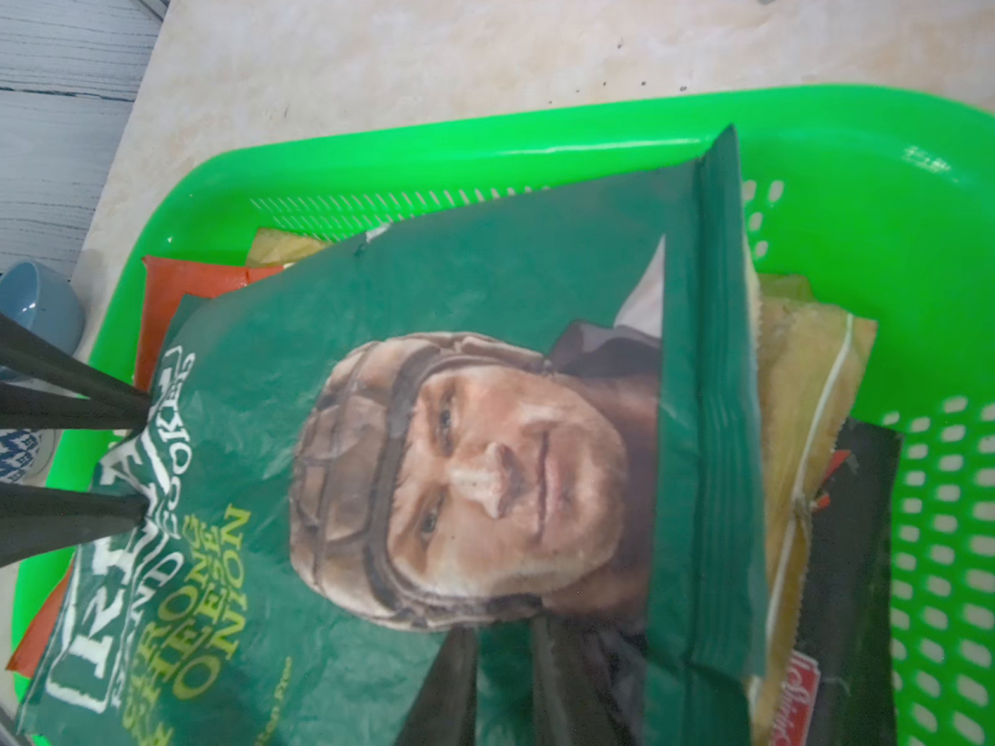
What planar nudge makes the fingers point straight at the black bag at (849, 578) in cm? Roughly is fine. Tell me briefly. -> Shift it 8 cm right and 0 cm up.
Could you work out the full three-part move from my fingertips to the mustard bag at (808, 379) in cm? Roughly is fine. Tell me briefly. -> Looks like 8 cm right, 4 cm up and 4 cm forward.
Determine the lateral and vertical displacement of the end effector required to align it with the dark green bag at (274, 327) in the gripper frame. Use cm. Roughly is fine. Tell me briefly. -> Go 9 cm left and 4 cm up.
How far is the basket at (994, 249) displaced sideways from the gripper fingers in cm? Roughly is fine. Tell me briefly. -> Should be 11 cm right.
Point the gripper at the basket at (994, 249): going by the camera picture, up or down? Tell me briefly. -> Up in the wrist-cam view.
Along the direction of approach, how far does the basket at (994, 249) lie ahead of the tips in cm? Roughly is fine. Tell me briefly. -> Around 4 cm forward.
